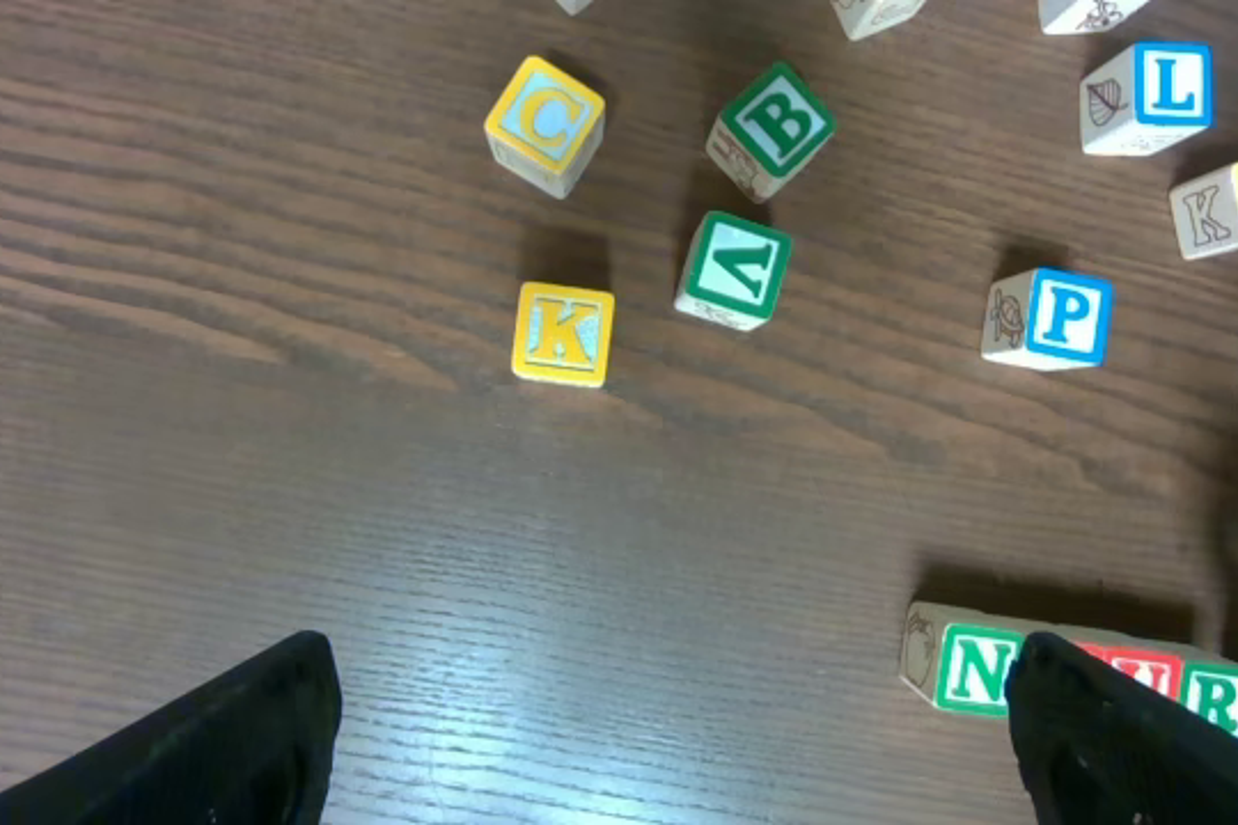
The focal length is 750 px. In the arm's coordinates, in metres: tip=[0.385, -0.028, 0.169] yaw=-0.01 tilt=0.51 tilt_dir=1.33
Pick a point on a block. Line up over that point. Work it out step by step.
Block: pixel (549, 118)
Going straight down, the gripper lands at: (602, 526)
Gap right in the image ≈ -0.019 m
Gap up in the image ≈ 0.135 m
Image right, in the arm's axes = (cos(yaw), sin(yaw)) = (cos(-0.01), sin(-0.01)) = (1.000, -0.010)
Image up, in the arm's axes = (-sin(yaw), cos(yaw)) = (0.010, 1.000)
Move = gap right × image right + gap up × image up = -0.019 × (1.000, -0.010) + 0.135 × (0.010, 1.000) = (-0.018, 0.135) m
Goal = tip + move = (0.385, -0.028) + (-0.018, 0.135) = (0.367, 0.107) m
Length of the move = √((-0.018)² + 0.135²) = 0.136 m
Lined up before moving (within 0.02 m)? 0.136 ≥ 0.02, so no
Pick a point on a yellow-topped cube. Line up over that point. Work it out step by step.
Yellow-topped cube: pixel (562, 319)
Going straight down, the gripper lands at: (602, 526)
Gap right in the image ≈ -0.015 m
Gap up in the image ≈ 0.070 m
Image right, in the arm's axes = (cos(yaw), sin(yaw)) = (cos(-0.01), sin(-0.01)) = (1.000, -0.010)
Image up, in the arm's axes = (-sin(yaw), cos(yaw)) = (0.010, 1.000)
Move = gap right × image right + gap up × image up = -0.015 × (1.000, -0.010) + 0.070 × (0.010, 1.000) = (-0.014, 0.070) m
Goal = tip + move = (0.385, -0.028) + (-0.014, 0.070) = (0.371, 0.042) m
Length of the move = √((-0.014)² + 0.070²) = 0.071 m
Lined up before moving (within 0.02 m)? 0.071 ≥ 0.02, so no
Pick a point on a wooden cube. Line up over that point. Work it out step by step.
Wooden cube: pixel (1149, 92)
Going straight down, the gripper lands at: (602, 526)
Gap right in the image ≈ 0.191 m
Gap up in the image ≈ 0.156 m
Image right, in the arm's axes = (cos(yaw), sin(yaw)) = (cos(-0.01), sin(-0.01)) = (1.000, -0.010)
Image up, in the arm's axes = (-sin(yaw), cos(yaw)) = (0.010, 1.000)
Move = gap right × image right + gap up × image up = 0.191 × (1.000, -0.010) + 0.156 × (0.010, 1.000) = (0.193, 0.154) m
Goal = tip + move = (0.385, -0.028) + (0.193, 0.154) = (0.578, 0.126) m
Length of the move = √(0.193² + 0.154²) = 0.247 m
Lined up before moving (within 0.02 m)? 0.247 ≥ 0.02, so no
